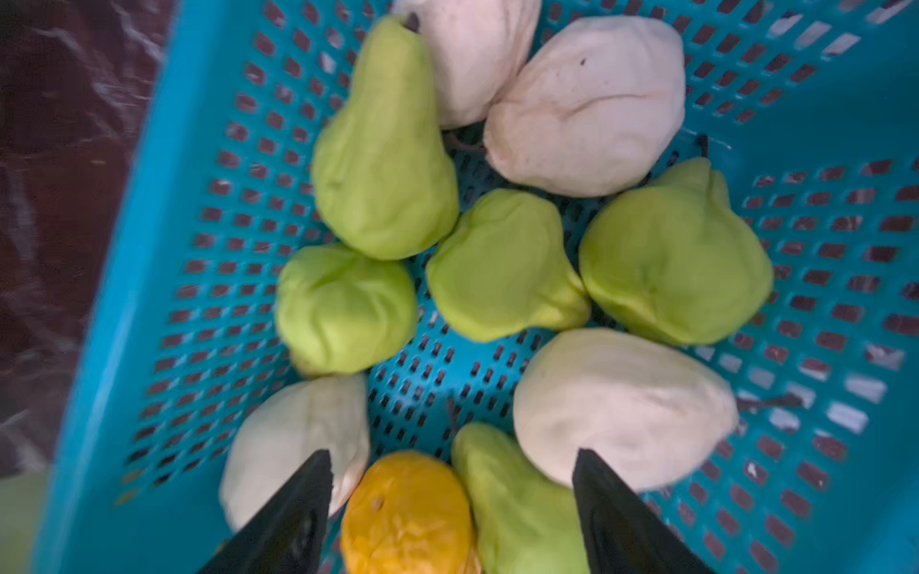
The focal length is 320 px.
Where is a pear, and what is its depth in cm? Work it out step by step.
Position in the image: (501, 263)
Edges: (432, 296), (564, 249)
Size in pixels = sqrt((564 - 432)^2 + (296 - 249)^2) = 140 px
True size: about 6.6 cm
Depth = focal length * true size / size in pixels = 320 * 6.6 / 140 = 15.1 cm
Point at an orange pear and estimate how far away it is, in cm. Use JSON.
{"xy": [407, 512], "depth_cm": 16.4}
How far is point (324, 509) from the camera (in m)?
0.09
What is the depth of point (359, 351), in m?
0.15
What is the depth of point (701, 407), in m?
0.13
